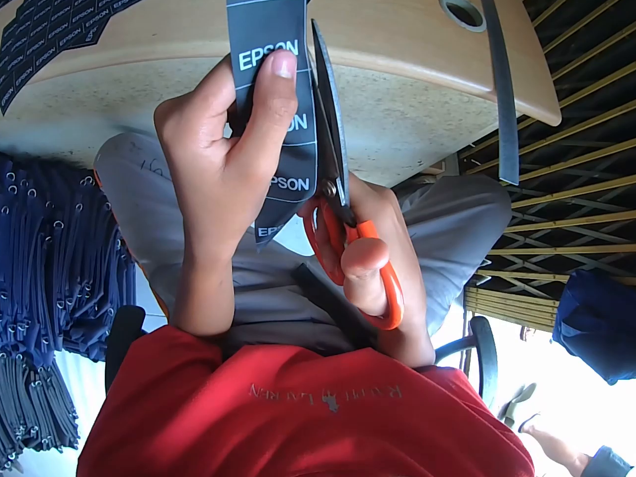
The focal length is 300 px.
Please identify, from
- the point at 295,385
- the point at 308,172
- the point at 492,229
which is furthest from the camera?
the point at 492,229

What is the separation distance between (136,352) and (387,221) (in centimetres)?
29.7

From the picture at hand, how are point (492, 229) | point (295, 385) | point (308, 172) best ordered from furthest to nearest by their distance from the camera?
point (492, 229), point (295, 385), point (308, 172)

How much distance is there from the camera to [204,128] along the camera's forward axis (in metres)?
0.12

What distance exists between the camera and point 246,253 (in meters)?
0.43

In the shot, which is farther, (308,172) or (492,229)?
(492,229)

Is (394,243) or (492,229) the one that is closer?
(394,243)

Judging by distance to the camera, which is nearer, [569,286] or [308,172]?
[308,172]

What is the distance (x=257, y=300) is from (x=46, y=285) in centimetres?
57.9

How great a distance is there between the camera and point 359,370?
1.030 ft

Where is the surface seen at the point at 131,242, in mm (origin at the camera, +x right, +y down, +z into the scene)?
(-284, 7, 401)

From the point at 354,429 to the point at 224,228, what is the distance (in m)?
0.20

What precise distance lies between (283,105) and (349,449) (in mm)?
247

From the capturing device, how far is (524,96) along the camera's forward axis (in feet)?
0.88

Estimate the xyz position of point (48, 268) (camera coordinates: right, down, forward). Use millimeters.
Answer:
(-648, 78, 511)

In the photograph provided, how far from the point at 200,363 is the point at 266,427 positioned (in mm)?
113

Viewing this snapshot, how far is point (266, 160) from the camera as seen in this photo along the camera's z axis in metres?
0.14

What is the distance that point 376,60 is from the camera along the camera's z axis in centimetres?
24.8

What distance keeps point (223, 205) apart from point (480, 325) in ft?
1.54

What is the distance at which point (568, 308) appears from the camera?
46.0cm

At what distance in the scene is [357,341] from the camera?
15.74 inches

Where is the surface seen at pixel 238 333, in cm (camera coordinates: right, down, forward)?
(-10.4, 12.5, 37.7)

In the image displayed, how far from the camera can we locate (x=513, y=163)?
0.26 meters
